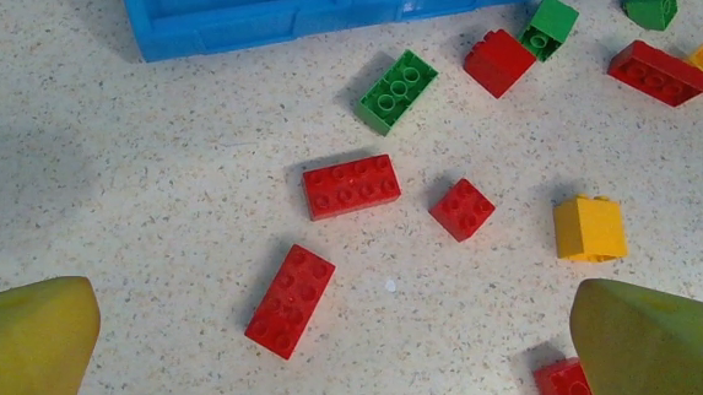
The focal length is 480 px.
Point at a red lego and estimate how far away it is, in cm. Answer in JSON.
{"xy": [282, 314], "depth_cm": 29.6}
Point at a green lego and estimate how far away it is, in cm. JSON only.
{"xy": [403, 84], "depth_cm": 36.2}
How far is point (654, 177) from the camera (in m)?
0.38
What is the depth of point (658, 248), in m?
0.36
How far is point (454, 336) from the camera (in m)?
0.32
